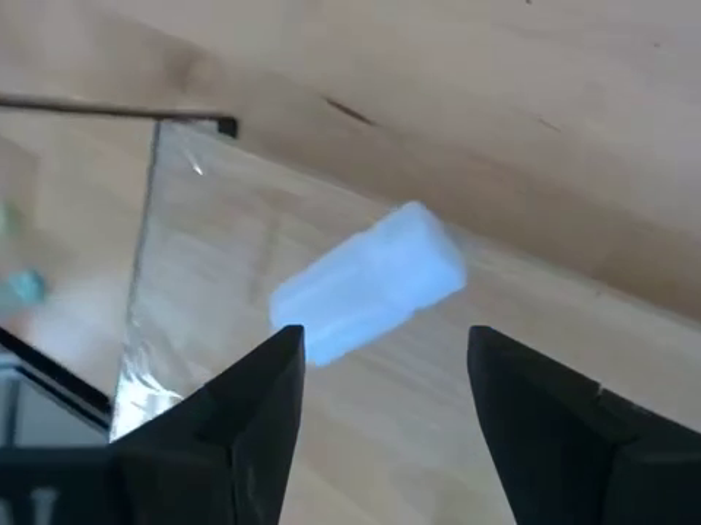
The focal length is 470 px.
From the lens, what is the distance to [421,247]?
148 millimetres

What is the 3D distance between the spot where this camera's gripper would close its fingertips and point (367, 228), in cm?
7.3

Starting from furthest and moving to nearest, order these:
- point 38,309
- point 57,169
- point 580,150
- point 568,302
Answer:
point 38,309
point 57,169
point 580,150
point 568,302

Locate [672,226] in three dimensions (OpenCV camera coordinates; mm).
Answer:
(121, -13, 177)

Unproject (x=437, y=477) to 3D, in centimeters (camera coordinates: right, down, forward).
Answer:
(3.5, 8.7, 19.1)

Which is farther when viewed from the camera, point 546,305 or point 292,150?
point 292,150

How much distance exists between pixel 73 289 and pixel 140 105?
135mm

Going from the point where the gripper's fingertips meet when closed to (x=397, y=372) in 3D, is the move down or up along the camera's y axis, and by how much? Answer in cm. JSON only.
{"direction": "down", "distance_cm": 2.5}

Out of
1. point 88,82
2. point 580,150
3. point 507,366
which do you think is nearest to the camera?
point 507,366

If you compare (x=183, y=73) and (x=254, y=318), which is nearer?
(x=254, y=318)

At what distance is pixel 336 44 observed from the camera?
205 mm

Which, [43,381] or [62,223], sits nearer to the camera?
[62,223]

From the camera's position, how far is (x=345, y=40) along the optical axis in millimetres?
204

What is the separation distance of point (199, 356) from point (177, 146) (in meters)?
0.095

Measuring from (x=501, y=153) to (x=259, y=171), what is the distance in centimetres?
9.8

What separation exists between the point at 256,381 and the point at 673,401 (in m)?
0.145

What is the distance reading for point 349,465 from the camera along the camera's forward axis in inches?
8.09

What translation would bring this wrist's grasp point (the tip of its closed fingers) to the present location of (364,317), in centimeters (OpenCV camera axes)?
(-0.6, -0.1, 4.4)

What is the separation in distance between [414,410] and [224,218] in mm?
109

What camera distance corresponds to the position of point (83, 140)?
0.889ft

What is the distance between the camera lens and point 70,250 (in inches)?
11.74

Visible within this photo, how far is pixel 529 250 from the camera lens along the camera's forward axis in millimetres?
198

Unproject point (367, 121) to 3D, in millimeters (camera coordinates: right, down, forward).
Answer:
(7, -62, 209)

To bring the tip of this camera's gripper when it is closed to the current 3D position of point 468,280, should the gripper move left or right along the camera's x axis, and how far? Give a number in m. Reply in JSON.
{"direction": "right", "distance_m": 0.031}

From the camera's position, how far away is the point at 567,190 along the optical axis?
18.7cm

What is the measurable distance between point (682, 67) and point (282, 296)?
0.528 ft

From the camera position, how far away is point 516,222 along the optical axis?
197mm
